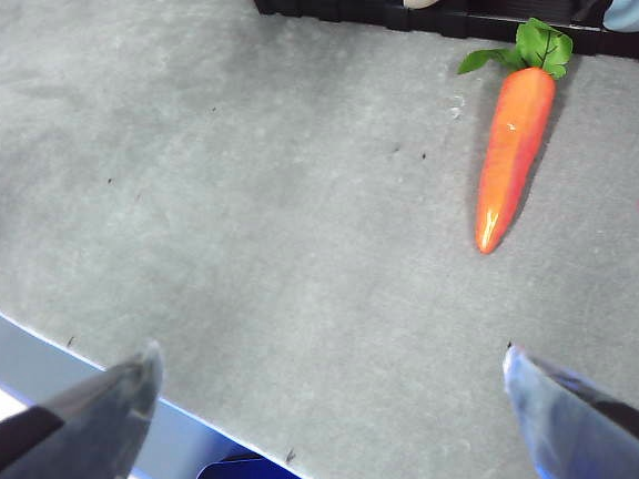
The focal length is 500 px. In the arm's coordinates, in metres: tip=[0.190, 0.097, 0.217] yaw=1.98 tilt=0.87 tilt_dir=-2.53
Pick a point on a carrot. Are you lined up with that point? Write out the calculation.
Carrot: pixel (513, 139)
Spot straight below the gripper: (411, 455)
Gap right in the picture: about 0.086 m
Gap up in the picture: about 0.204 m
Picture right, in the arm's axes = (cos(yaw), sin(yaw)) = (cos(1.98), sin(1.98)) = (-0.398, 0.917)
Picture up, in the arm's axes = (-sin(yaw), cos(yaw)) = (-0.917, -0.398)
Move = gap right * picture right + gap up * picture up = 0.086 * (-0.398, 0.917) + 0.204 * (-0.917, -0.398) = (-0.221, -0.002) m
Goal = tip + move = (0.190, 0.097) + (-0.221, -0.002) = (-0.031, 0.095) m
Distance to move = sqrt((-0.221)^2 + (-0.002)^2) = 0.221 m
Lined up (within 0.02 m)? 0.221 >= 0.02, so no
